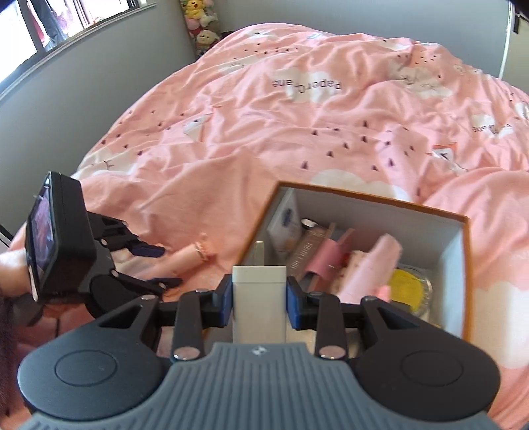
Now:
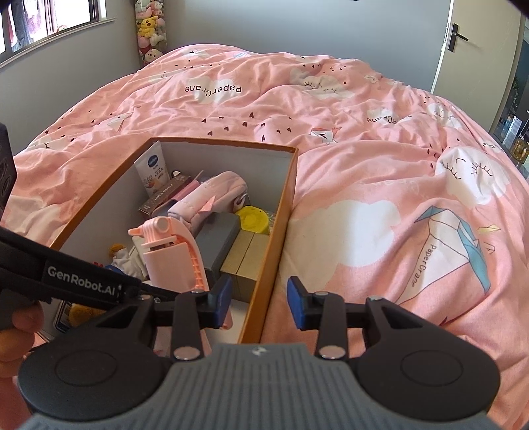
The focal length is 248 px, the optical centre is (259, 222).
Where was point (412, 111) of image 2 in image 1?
[506, 115]
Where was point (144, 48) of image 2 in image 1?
[195, 30]
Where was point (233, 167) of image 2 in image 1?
[389, 227]
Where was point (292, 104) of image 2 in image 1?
[400, 107]
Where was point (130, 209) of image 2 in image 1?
hidden
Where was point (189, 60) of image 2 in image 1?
[259, 43]
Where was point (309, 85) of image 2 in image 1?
[406, 79]
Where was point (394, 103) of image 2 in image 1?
[491, 105]
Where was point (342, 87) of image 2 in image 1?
[437, 82]
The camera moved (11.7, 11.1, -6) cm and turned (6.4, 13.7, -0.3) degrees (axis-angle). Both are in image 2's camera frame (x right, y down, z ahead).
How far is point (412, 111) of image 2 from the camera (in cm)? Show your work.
Same point in image 1: (506, 115)
Lens distortion: too large to triangulate
Depth ≈ 65.9 cm
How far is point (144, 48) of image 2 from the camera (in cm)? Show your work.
Same point in image 1: (195, 30)
Lens distortion: too large to triangulate
Depth ≈ 164.3 cm
